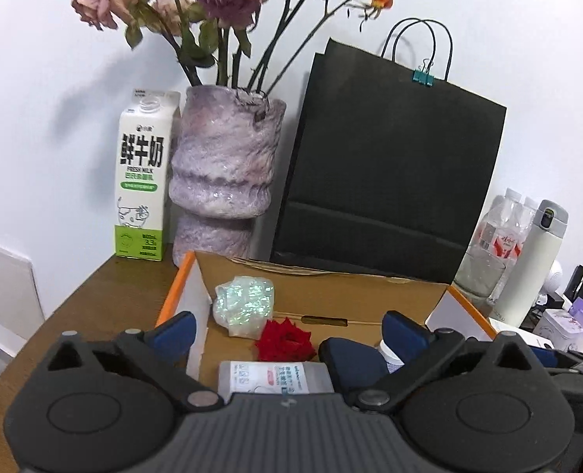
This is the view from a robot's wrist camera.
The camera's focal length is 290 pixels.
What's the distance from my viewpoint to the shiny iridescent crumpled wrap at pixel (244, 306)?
26.3cm
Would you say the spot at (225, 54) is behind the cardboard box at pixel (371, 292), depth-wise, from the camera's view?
no
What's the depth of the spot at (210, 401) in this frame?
5.7cm
